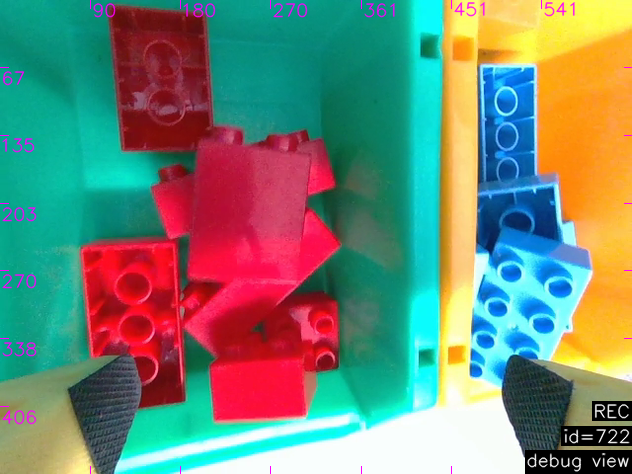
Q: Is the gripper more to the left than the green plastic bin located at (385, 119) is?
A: yes
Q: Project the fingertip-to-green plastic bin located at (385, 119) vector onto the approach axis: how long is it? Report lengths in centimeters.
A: approximately 5.6 centimeters
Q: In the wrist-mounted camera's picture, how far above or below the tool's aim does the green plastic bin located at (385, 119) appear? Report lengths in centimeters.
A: 5.1 centimeters up
